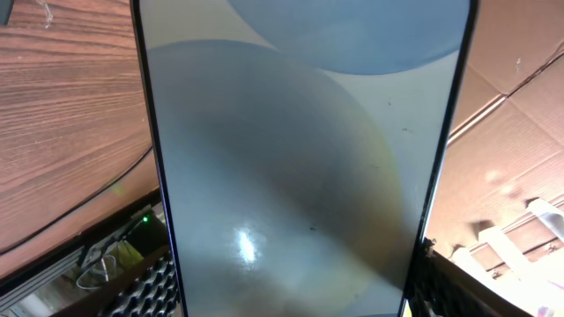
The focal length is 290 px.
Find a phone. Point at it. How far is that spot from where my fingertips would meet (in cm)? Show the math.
Where the fingertips would meet: pixel (279, 260), depth ≈ 9.5 cm
Phone: pixel (302, 87), depth ≈ 6.8 cm
Ahead = object depth − fingertip depth = 6.8 − 9.5 = -2.7 cm
Right of the fingertips ≈ 0.6 cm
Down from the fingertips ≈ -5.1 cm
Total distance = √(ahead² + right² + down²) = √((-2.7)² + 0.6² + (-5.1)²) = 5.8 cm
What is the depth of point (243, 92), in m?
0.069
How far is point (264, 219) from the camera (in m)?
0.083
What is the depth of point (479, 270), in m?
0.893
